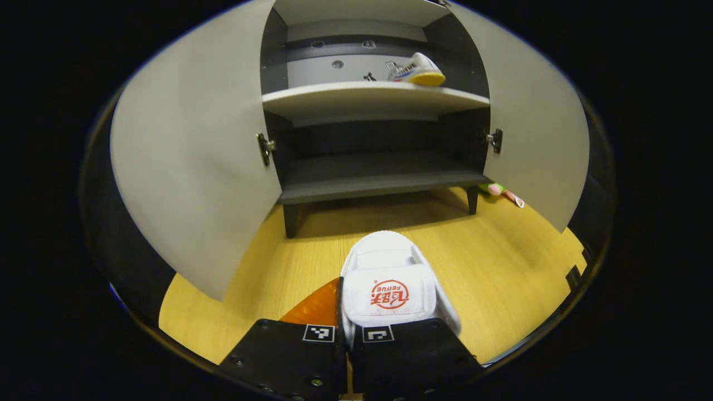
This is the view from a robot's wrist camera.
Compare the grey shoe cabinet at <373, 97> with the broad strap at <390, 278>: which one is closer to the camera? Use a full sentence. For the grey shoe cabinet at <373, 97> versus the broad strap at <390, 278>, closer to the camera is the broad strap.
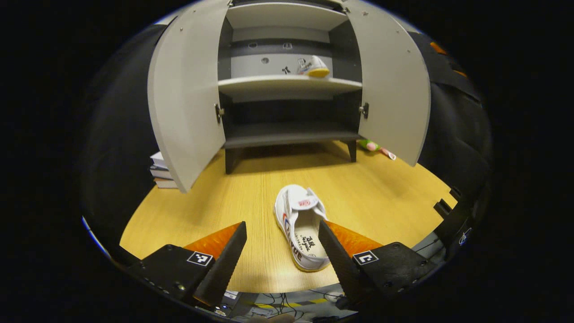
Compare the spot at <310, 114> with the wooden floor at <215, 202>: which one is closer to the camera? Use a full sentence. For the spot at <310, 114> versus the wooden floor at <215, 202>, closer to the camera is the wooden floor at <215, 202>.
